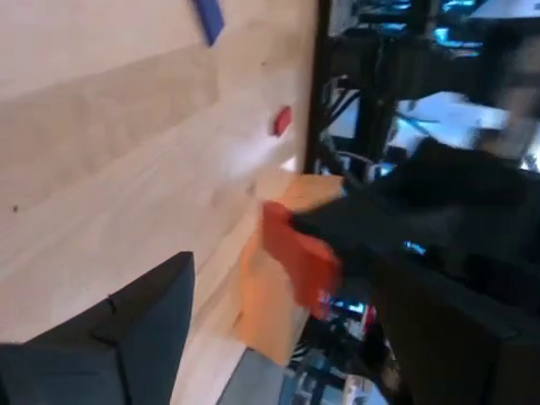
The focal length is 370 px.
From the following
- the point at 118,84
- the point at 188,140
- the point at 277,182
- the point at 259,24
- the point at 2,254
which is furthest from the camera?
the point at 277,182

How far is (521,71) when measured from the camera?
0.478ft

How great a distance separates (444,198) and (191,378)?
32.3 cm

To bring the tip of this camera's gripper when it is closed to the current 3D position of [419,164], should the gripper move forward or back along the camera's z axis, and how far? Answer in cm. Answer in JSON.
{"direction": "forward", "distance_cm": 5.0}

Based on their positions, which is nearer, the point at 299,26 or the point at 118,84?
the point at 118,84

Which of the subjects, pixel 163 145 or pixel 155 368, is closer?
pixel 155 368

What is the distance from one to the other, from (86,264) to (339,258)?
0.465 feet

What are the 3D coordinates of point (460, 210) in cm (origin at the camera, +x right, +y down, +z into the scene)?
(7.3, 0.3, 14.4)

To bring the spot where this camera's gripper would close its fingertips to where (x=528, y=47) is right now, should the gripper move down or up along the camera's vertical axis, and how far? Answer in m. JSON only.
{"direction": "up", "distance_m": 0.079}

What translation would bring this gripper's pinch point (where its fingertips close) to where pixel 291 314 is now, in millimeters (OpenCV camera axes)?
(21, 114, 325)

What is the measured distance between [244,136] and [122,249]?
181 mm

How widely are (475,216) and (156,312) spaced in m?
0.128

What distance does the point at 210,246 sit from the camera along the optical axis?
34.4 cm

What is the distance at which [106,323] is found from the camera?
6.2 cm

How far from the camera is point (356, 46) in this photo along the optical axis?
0.513 m

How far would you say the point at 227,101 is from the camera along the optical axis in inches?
12.33

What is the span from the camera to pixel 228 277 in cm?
40.1

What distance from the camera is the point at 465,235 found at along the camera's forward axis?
155 millimetres

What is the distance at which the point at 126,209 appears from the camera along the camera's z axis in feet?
0.721

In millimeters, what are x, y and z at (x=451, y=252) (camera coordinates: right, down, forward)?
(78, 22, 161)

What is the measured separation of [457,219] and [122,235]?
0.595 ft

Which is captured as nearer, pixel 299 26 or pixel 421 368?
pixel 421 368

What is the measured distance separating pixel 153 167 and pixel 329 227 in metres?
0.144

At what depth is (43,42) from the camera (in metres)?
0.148

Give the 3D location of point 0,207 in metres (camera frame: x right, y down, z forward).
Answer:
(-0.113, 0.002, 0.145)

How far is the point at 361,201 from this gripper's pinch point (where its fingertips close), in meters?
0.051

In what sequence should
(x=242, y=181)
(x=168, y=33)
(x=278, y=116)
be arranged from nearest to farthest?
(x=168, y=33) → (x=242, y=181) → (x=278, y=116)
